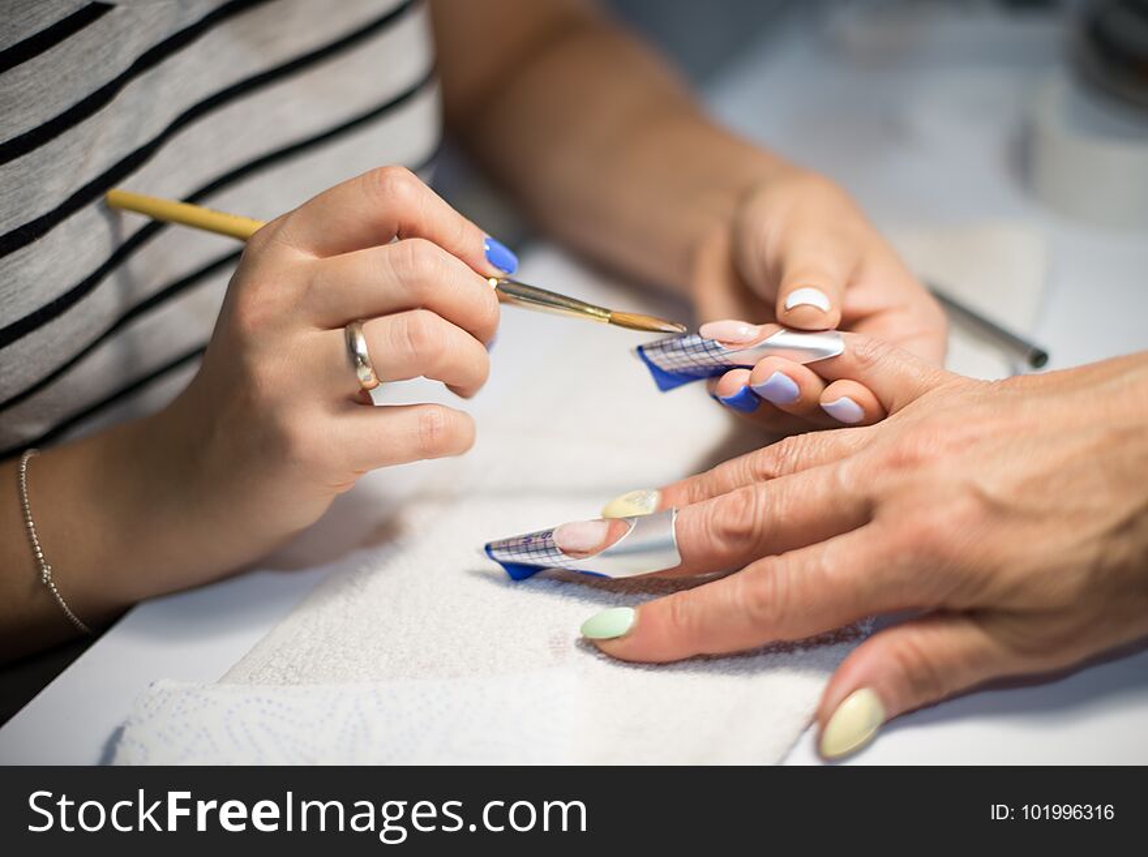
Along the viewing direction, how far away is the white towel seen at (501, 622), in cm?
45.8
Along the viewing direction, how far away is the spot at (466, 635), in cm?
45.6
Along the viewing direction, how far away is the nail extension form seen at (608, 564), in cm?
45.4
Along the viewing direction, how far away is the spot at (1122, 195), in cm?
63.0
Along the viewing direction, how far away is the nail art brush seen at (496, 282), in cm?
45.6
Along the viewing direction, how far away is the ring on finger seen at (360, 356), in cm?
42.9
